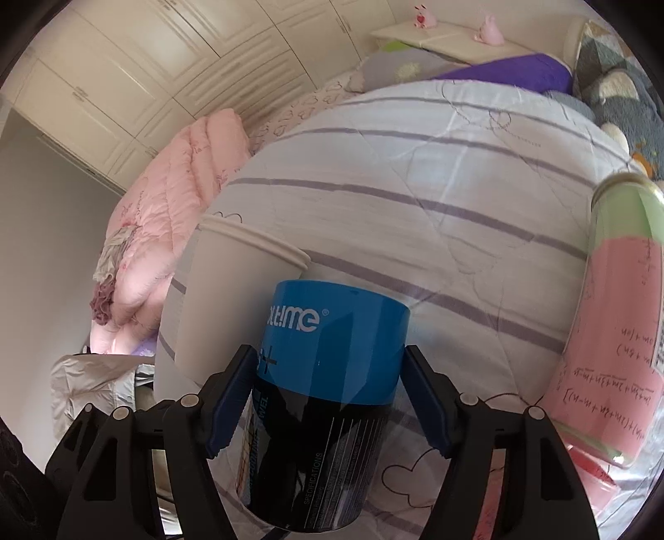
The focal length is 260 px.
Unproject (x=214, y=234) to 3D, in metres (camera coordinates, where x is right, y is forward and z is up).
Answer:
(-0.059, 0.123, 0.026)

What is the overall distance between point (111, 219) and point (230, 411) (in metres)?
1.541

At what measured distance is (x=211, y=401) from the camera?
73 mm

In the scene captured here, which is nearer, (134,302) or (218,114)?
(134,302)

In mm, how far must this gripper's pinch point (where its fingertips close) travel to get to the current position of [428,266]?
75

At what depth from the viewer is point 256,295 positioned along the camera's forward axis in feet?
0.424

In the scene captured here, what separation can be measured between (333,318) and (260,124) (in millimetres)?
1778

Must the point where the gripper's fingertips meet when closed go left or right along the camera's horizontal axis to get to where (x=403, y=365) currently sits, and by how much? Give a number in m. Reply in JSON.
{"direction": "right", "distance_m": 0.032}

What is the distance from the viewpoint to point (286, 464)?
3.04 inches

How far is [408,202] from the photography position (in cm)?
15.8

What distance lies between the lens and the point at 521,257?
11.6 centimetres

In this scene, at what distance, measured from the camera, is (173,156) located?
0.889 metres

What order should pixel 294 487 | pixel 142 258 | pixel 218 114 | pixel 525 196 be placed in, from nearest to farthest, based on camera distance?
1. pixel 294 487
2. pixel 525 196
3. pixel 142 258
4. pixel 218 114

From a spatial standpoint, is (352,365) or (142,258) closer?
(352,365)

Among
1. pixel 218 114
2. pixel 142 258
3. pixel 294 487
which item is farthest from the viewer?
pixel 218 114

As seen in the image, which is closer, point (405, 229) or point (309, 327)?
point (309, 327)

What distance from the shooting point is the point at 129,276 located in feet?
2.074

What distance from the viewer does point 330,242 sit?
0.172 metres

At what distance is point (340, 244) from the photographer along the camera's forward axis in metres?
0.168

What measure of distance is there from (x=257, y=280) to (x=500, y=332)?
0.130 m

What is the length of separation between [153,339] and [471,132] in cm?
101.1

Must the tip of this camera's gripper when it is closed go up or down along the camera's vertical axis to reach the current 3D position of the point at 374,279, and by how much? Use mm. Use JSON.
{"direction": "up", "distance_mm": 39}

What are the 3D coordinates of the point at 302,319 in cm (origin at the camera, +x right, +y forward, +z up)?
(-0.9, 9.4, -1.3)

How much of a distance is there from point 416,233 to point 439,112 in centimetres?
13.2

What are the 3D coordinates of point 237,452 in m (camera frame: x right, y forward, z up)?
(-0.064, 0.145, -0.118)

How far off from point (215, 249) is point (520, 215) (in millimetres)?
181

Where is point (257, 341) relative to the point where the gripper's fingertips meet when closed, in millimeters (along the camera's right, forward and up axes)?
(-41, 9, 4)
